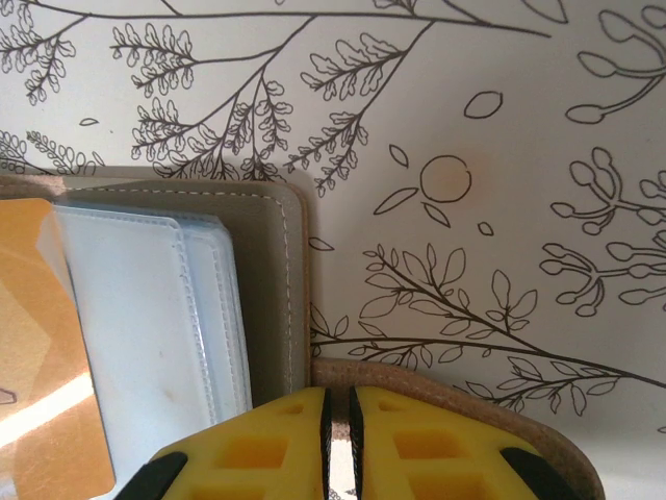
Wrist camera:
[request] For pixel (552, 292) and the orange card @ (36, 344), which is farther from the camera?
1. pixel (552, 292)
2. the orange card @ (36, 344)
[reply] 2. the orange card @ (36, 344)
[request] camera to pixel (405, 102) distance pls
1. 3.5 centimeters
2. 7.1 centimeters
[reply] 2. 7.1 centimeters
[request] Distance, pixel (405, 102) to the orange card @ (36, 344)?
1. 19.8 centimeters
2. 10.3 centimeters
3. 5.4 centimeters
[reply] 2. 10.3 centimeters
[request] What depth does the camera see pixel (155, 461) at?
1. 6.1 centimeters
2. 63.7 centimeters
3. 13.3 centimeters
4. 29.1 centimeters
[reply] 1. 6.1 centimeters
